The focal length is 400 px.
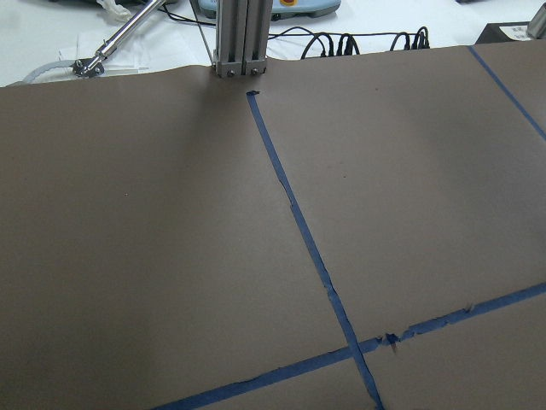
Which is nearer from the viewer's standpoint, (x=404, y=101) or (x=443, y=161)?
(x=443, y=161)

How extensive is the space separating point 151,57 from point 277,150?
35.1 cm

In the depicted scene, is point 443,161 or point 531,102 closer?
point 443,161

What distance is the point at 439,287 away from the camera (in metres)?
0.406

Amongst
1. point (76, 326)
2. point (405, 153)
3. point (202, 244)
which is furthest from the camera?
point (405, 153)

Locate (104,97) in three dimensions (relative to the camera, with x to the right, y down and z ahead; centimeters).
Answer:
(-20.7, -13.4, 48.7)

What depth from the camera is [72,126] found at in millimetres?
456

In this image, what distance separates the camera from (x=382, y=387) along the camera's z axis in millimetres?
344

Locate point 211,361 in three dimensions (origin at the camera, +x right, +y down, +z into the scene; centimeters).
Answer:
(-5.3, 13.1, 33.7)

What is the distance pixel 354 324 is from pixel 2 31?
2.431 ft

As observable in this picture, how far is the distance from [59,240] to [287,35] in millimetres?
579

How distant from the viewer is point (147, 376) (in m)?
0.324

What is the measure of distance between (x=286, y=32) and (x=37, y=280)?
629mm

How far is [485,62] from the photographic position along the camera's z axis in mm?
643

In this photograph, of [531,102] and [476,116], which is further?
[531,102]

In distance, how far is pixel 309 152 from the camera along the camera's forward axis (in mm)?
484

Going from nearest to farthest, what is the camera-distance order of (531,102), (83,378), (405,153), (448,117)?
1. (83,378)
2. (405,153)
3. (448,117)
4. (531,102)

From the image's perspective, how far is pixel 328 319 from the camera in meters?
0.371

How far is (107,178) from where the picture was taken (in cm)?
42.4

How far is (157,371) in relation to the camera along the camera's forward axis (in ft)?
1.074

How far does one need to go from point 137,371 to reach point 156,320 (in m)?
0.044

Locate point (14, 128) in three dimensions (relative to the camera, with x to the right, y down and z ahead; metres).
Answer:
(-0.291, -0.088, 0.443)

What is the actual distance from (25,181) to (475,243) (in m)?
0.487
